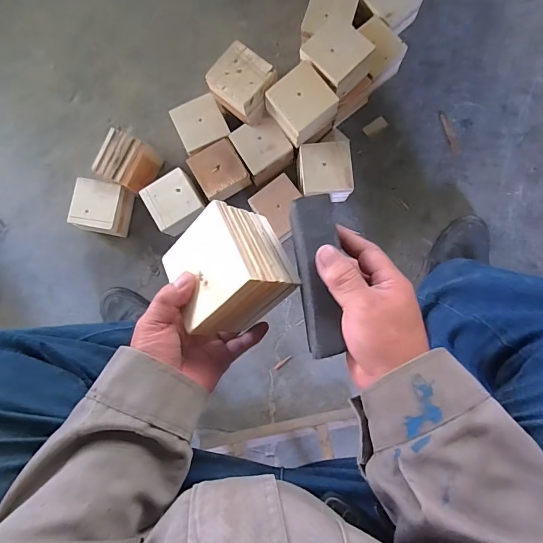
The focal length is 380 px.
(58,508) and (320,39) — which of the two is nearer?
(58,508)

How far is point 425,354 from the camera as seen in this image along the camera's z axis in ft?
0.965

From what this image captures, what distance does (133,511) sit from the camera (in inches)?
12.20

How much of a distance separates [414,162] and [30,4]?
93.7cm

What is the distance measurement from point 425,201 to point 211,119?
451 millimetres

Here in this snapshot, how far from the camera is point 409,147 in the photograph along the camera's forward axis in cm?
77.1

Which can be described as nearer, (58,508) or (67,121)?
(58,508)

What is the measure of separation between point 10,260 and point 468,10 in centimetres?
110.6

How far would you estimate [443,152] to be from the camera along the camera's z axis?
2.518 ft

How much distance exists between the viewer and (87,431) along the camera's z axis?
1.007ft

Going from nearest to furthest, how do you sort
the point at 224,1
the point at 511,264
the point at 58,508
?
the point at 58,508 < the point at 511,264 < the point at 224,1

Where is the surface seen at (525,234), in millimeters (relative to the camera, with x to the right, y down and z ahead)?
(491, -73, 740)

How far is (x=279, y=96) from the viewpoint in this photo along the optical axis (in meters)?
0.655

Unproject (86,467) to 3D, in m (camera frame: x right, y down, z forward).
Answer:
(-0.147, 0.155, 0.303)

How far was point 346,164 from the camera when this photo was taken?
705 millimetres

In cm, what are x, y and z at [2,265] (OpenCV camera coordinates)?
(-59.1, -1.4, 84.0)

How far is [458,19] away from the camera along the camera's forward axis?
2.577ft

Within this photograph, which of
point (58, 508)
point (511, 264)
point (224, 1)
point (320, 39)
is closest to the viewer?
point (58, 508)

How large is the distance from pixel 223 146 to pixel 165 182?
13.2cm

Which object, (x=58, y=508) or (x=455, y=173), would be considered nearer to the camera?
(x=58, y=508)

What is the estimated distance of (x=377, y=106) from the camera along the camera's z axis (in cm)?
78.1

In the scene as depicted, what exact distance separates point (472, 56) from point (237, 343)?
0.766 metres

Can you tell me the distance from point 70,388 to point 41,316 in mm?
500
